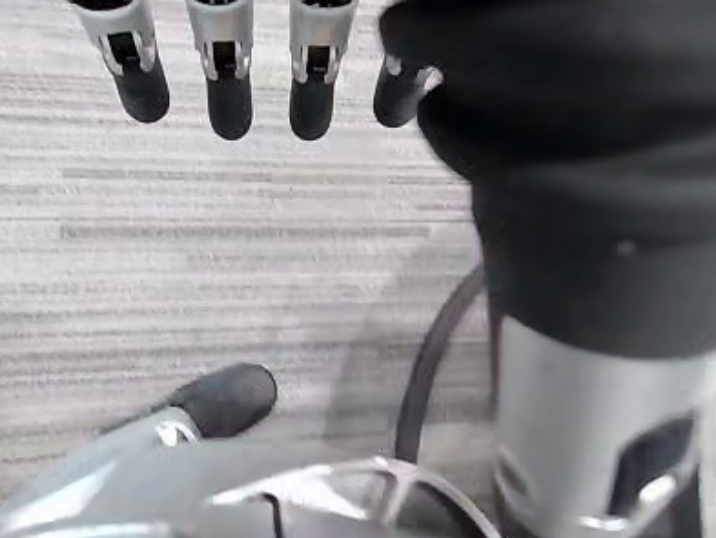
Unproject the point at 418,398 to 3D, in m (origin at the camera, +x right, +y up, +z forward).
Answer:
(0.062, -0.137, 0.601)

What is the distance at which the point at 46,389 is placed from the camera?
496 millimetres

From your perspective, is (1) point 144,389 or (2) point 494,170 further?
(1) point 144,389

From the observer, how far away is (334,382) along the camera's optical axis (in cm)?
58.3

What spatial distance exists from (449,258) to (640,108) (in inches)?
23.97

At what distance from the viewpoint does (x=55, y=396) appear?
497 millimetres

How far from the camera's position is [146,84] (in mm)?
159

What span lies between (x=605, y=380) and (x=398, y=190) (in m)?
0.598

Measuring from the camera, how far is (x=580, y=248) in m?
0.062

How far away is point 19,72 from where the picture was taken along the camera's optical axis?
0.558m

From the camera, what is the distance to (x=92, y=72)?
583mm

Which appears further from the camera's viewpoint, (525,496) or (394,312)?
(394,312)

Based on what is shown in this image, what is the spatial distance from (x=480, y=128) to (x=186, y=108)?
0.606 meters

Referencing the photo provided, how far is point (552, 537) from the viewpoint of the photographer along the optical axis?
93 mm

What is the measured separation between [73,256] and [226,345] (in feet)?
0.595

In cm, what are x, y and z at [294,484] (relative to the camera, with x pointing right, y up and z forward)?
(-1.8, -6.0, 15.5)

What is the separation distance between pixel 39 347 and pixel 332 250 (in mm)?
317

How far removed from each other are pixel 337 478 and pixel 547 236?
0.126 metres

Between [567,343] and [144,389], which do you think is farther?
[144,389]

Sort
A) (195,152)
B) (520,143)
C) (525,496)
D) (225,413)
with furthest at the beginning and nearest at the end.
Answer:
1. (195,152)
2. (225,413)
3. (525,496)
4. (520,143)

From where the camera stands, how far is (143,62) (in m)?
0.149

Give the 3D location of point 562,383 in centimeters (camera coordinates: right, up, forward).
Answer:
(2.5, -1.4, 7.4)

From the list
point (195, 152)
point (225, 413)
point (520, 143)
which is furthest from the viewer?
point (195, 152)
